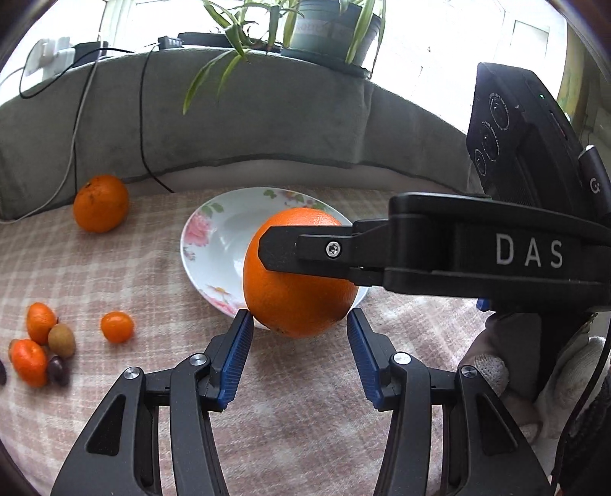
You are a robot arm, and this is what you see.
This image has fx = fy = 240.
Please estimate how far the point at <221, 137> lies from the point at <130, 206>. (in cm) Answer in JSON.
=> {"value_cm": 15.3}
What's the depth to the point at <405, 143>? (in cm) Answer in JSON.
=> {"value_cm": 38.2}
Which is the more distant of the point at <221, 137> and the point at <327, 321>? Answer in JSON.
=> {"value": "point at <221, 137>"}
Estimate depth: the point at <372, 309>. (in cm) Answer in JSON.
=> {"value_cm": 22.2}
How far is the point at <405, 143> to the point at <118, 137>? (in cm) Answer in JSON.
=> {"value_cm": 47.4}
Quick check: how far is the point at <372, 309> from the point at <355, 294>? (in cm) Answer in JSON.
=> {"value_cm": 12.2}
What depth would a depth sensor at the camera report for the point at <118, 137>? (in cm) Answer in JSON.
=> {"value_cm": 20.8}
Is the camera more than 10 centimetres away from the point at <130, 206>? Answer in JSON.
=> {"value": true}
